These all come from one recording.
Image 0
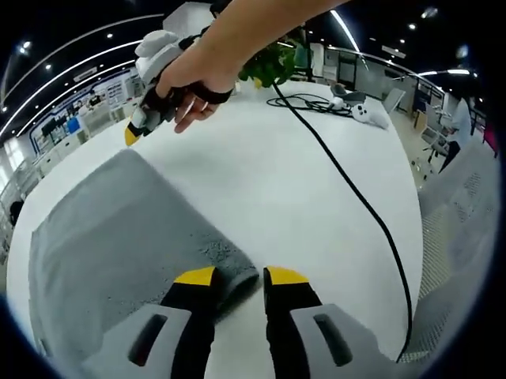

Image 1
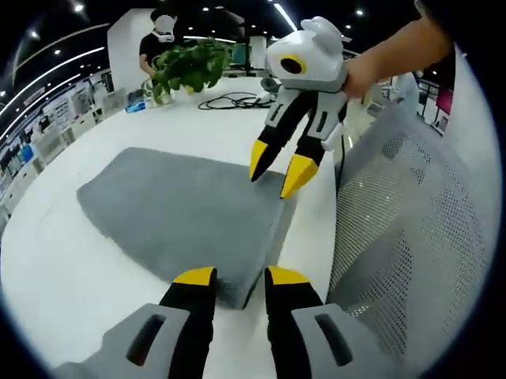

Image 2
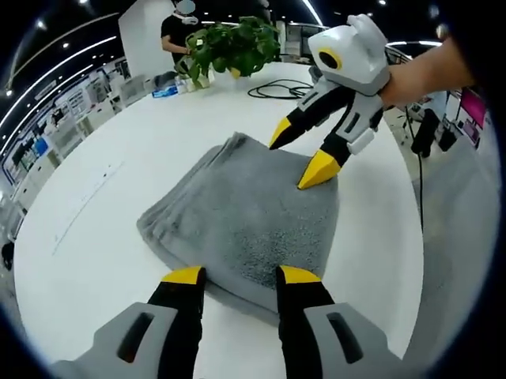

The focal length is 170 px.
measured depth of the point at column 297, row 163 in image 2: 0.198 metres
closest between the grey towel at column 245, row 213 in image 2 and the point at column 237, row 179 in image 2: the grey towel at column 245, row 213 in image 2
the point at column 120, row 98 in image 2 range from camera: 1.597 metres
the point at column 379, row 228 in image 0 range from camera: 0.140 metres
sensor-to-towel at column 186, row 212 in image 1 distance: 0.197 metres
